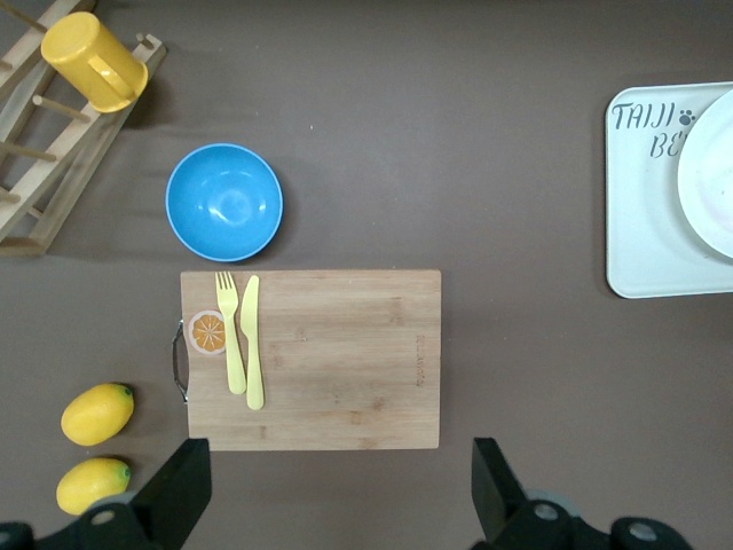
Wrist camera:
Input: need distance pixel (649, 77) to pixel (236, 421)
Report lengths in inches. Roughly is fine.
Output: Around 27 in
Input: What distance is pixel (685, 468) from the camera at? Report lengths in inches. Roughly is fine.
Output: Around 24 in
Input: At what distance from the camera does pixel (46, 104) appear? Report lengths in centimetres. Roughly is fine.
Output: Around 44 cm
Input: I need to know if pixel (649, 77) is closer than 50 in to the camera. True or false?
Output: True
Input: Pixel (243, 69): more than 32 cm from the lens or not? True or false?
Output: True
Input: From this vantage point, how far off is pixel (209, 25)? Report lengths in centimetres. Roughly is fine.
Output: Around 54 cm
